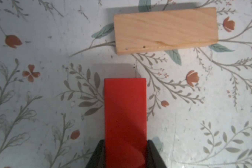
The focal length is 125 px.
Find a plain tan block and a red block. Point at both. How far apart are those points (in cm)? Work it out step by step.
Plain tan block: pixel (166, 30), depth ≈ 8.7 cm
Red block: pixel (124, 115), depth ≈ 8.3 cm
Difference across the image ≈ 6.1 cm
Depth difference = 8.7 - 8.3 = 0.4 cm
Total distance = √(difference across the image² + depth difference²) = √(6.1² + 0.4²) = 6.1 cm
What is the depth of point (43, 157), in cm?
9.6
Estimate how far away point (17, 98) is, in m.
0.095
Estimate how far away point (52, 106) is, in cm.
9.6
